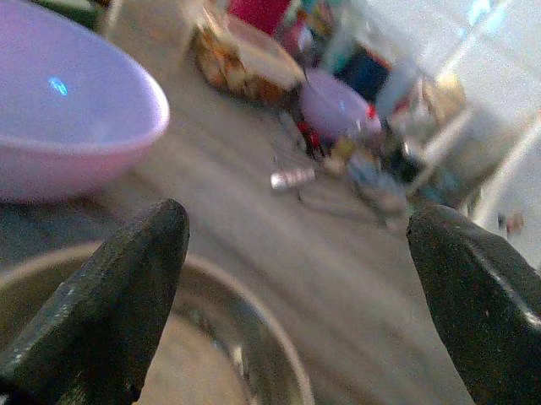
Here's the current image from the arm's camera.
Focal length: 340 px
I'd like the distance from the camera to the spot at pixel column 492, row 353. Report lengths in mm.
64 mm.

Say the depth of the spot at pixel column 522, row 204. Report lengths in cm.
33.9 cm.

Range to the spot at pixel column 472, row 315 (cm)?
6.9 cm.

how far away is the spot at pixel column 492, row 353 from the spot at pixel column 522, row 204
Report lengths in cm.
34.8 cm.

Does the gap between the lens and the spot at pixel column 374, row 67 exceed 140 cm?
No.

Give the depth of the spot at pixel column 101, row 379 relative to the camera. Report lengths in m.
0.058 m.

